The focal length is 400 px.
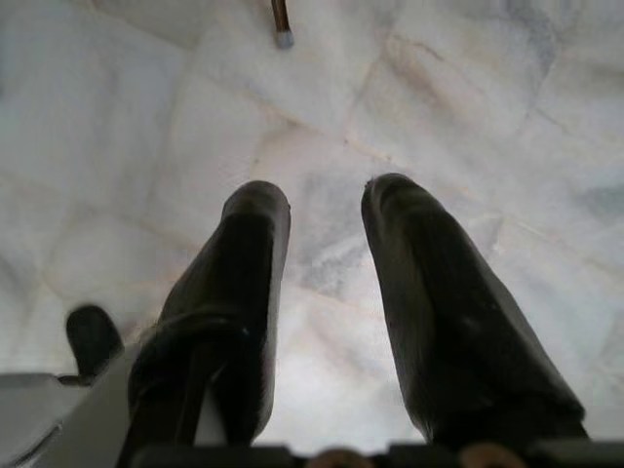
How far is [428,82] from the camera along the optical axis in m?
0.685

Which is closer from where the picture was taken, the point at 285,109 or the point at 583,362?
the point at 285,109

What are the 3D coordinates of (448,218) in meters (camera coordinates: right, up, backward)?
(0.035, 0.003, -0.100)

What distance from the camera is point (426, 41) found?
0.685m

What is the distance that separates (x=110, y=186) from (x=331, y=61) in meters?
0.416

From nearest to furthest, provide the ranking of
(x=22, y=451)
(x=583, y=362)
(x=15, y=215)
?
1. (x=22, y=451)
2. (x=15, y=215)
3. (x=583, y=362)

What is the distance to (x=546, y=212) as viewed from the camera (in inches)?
27.97

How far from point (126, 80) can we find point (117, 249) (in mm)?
272

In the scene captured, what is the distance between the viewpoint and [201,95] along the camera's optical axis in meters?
0.647

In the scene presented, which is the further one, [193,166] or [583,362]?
[583,362]

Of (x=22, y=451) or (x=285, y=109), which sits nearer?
(x=22, y=451)

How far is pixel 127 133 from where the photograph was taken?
636 millimetres

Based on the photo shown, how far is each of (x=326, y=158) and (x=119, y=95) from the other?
0.349 metres

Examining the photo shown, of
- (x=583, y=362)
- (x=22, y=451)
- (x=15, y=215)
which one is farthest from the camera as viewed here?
(x=583, y=362)

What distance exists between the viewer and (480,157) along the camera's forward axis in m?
0.696

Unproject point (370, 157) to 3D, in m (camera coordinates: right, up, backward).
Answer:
(0.102, 0.124, -0.676)

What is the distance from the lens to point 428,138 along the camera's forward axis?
0.686 meters

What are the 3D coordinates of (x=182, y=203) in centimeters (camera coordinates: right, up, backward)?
(-20.8, 4.3, -64.3)

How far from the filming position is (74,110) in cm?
62.9

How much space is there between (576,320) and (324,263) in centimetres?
48.2

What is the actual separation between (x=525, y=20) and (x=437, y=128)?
0.255m

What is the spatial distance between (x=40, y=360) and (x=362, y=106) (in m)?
0.665

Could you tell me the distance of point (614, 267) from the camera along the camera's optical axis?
72.5 cm
